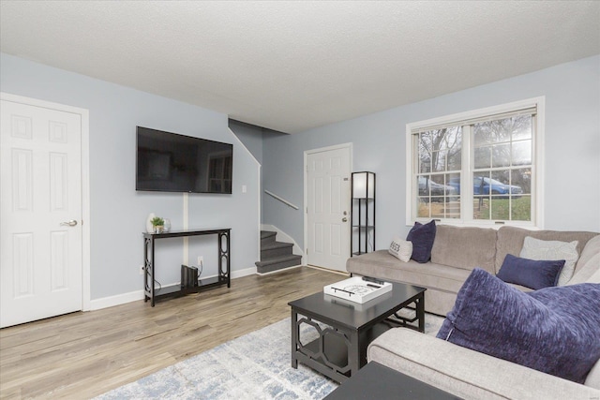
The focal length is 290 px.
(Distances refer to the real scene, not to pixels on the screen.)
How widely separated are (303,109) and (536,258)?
3.06m

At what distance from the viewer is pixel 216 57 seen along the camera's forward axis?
258cm

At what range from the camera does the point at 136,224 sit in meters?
3.35

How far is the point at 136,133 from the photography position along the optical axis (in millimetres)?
3195

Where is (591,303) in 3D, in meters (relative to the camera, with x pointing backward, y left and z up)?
(-0.87, -0.89, -0.32)

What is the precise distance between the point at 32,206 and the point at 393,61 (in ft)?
12.0

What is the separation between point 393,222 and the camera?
3975mm

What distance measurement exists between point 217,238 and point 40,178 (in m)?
2.01

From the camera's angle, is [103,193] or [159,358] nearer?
[159,358]

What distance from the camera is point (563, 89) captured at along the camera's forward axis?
8.99 ft

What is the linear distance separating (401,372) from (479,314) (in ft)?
0.95

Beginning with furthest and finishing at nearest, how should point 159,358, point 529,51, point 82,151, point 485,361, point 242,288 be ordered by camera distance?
point 242,288, point 82,151, point 529,51, point 159,358, point 485,361

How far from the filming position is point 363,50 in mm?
2447

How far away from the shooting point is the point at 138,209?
3369 millimetres

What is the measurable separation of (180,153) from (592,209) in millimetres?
4298

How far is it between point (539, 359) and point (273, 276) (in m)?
3.77

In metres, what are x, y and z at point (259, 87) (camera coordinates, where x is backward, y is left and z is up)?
(-3.25, 0.46, 1.28)

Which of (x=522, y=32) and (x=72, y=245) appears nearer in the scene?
(x=522, y=32)

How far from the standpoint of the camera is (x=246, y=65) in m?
2.72

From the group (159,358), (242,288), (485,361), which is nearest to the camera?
(485,361)

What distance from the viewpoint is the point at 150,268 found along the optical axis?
3.29 m

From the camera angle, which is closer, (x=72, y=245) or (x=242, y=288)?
(x=72, y=245)

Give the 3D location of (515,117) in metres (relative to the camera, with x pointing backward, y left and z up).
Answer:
(-3.10, -2.33, 0.89)
